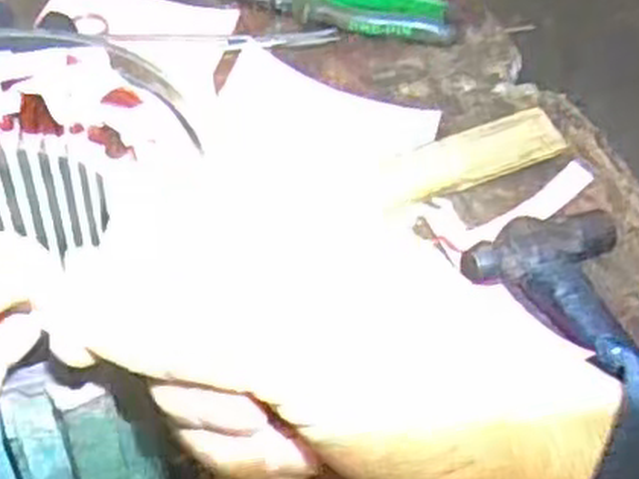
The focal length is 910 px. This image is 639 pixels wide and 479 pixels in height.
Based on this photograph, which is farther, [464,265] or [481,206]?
[481,206]

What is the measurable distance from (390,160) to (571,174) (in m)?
0.125

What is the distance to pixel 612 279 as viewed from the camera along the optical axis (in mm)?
608

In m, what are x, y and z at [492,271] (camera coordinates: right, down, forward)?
(0.107, 0.020, 0.568)

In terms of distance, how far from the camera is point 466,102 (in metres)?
0.701

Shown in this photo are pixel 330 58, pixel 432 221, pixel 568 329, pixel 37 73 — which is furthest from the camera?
pixel 330 58

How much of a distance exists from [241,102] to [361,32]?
0.128 meters

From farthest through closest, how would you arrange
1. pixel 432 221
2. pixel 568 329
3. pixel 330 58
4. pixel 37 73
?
pixel 330 58 > pixel 432 221 > pixel 568 329 > pixel 37 73

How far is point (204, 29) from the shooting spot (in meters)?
0.740

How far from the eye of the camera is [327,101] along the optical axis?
2.247ft

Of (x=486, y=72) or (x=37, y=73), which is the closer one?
(x=37, y=73)

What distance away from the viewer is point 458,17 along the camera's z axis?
0.753m

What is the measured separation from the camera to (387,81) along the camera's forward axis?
2.375 ft

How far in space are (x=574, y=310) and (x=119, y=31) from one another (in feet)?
1.389

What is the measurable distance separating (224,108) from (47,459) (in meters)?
0.404

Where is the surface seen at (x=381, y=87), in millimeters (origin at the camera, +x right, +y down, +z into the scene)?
(48, -118, 709)

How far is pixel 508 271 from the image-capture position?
568 mm

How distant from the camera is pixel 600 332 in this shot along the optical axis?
0.540 metres

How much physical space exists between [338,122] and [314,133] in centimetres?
2.2

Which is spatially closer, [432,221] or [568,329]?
[568,329]

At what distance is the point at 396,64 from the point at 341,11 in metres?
0.061

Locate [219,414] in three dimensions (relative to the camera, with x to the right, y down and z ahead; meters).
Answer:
(-0.026, 0.045, 0.235)

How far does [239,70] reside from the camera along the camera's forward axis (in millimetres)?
673
